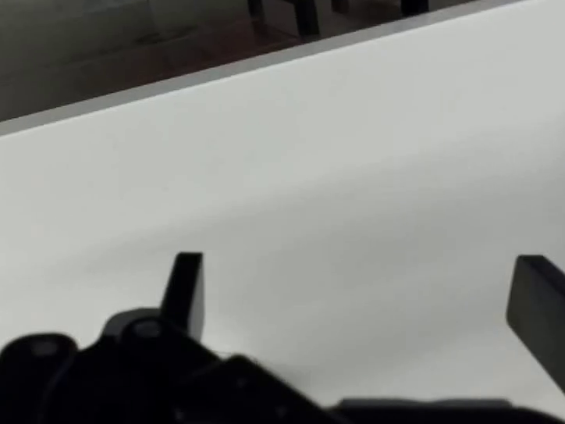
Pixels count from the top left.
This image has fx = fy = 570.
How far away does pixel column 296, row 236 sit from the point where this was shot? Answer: 457 millimeters.
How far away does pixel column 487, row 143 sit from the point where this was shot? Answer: 469 millimeters.
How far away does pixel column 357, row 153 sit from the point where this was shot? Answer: 439 millimeters.
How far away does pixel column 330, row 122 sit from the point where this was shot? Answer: 421 millimeters.
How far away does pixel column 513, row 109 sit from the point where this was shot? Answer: 462 millimeters.
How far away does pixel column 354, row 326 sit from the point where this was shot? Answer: 515 millimeters.
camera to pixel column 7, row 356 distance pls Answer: 103 millimeters.
